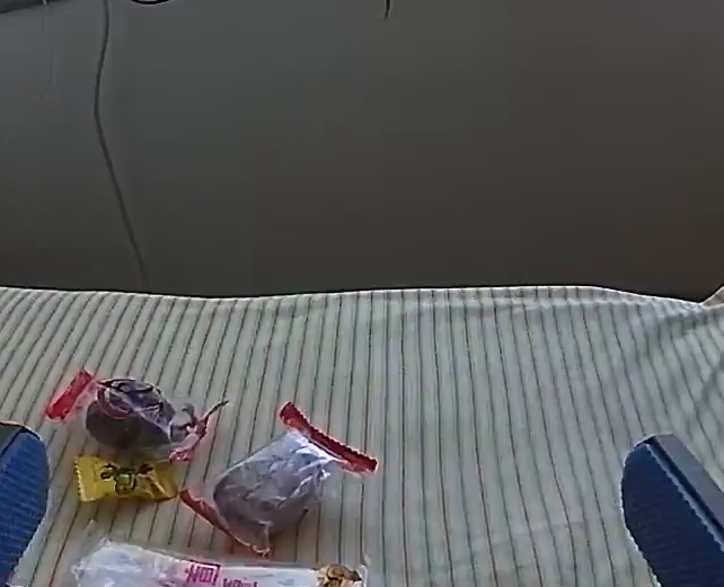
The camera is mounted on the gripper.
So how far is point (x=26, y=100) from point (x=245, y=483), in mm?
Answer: My estimate is 600 mm.
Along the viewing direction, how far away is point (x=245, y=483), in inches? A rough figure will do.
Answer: Roughly 11 in from the viewpoint.
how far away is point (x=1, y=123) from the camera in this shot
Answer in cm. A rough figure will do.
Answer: Close to 70 cm.
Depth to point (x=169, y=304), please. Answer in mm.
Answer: It's roughly 426 mm from the lens.
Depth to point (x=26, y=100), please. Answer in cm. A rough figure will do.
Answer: Somewhere near 69 cm.
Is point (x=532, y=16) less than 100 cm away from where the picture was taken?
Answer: Yep
